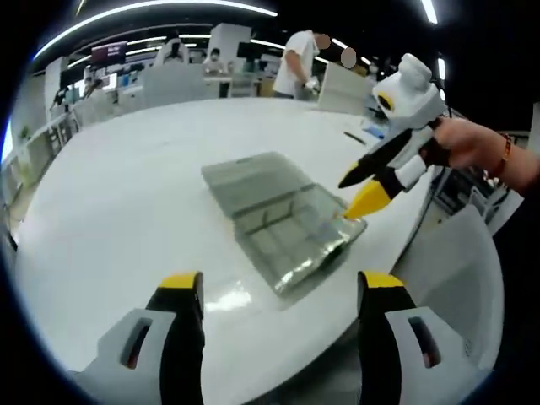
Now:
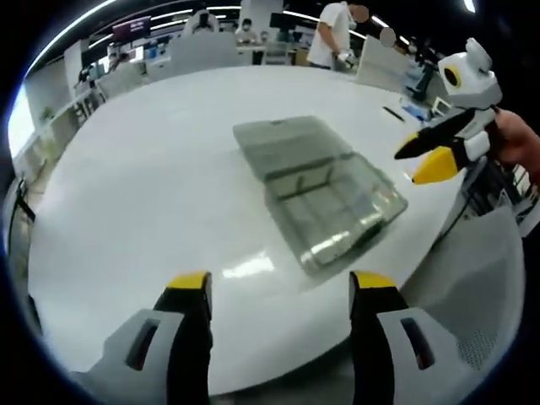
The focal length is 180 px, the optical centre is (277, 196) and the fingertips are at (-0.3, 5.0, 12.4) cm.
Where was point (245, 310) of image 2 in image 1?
[226, 335]
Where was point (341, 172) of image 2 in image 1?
[302, 203]
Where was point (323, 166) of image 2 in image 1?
[285, 200]
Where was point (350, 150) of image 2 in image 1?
[310, 182]
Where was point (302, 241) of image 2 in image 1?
[271, 270]
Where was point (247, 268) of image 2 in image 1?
[221, 298]
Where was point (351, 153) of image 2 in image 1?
[311, 185]
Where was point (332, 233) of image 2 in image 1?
[298, 260]
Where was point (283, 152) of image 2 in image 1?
[248, 190]
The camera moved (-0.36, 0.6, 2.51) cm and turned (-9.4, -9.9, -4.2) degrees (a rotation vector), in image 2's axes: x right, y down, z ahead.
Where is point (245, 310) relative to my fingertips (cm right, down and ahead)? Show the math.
Same point in image 1: (226, 335)
Lens distortion: too large to triangulate
Estimated depth ~ 15.0 cm
Right of the camera ~ -3.2 cm
Down from the camera ~ 11.2 cm
From the fingertips = (right, down, depth) - fingertips = (-3.2, 11.2, 15.0) - (-0.3, 5.0, 12.4) = (-2.9, 6.2, 2.6) cm
If I closed now, would that point be between the fingertips? no
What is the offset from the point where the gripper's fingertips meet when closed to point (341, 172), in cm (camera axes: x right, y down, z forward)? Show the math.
Same point in image 1: (302, 203)
Lens distortion: small
Without the rotation = (302, 203) rotated by (9.4, 9.9, 4.2) degrees = (336, 176)
Shift in x = 336 - 341 = -5 px, too small to triangulate
Estimated depth ~ 27.3 cm
Right of the camera ~ 10.1 cm
Down from the camera ~ -3.9 cm
From the fingertips = (right, down, depth) - fingertips = (10.1, -3.9, 27.3) - (-0.3, 5.0, 12.4) = (10.4, -8.9, 14.9) cm
If I closed now, would that point be between the fingertips? no
